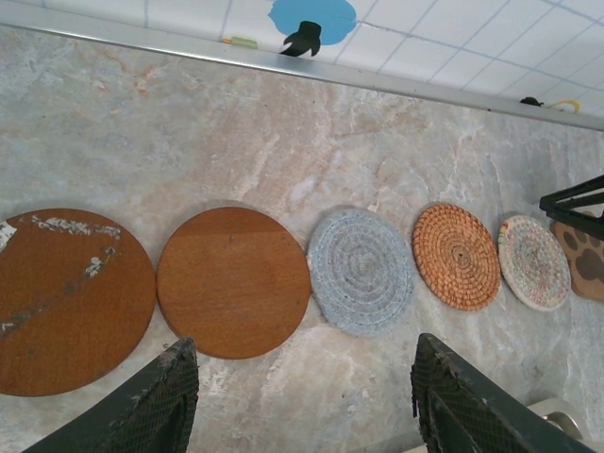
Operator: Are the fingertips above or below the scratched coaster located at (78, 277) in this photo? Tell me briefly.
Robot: The fingertips appear below the scratched coaster located at (78, 277) in the photo.
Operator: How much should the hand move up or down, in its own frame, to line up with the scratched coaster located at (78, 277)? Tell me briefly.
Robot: Move 0.056 m down.
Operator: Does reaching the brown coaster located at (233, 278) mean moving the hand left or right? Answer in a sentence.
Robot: Compared with the jaws, the brown coaster located at (233, 278) is off to the left.
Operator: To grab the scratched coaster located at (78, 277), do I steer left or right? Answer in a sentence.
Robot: Compared with the jaws, the scratched coaster located at (78, 277) is off to the left.
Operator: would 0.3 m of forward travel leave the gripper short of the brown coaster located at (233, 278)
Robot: no
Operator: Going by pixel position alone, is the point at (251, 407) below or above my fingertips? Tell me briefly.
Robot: The point at (251, 407) appears below the fingertips in the camera image.
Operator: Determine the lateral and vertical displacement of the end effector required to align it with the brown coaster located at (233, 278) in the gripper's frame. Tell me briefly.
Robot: Move 0.049 m left and 0.078 m down.
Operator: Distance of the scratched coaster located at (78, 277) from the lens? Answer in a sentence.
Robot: From where the picture was taken, the scratched coaster located at (78, 277) is about 0.222 m away.
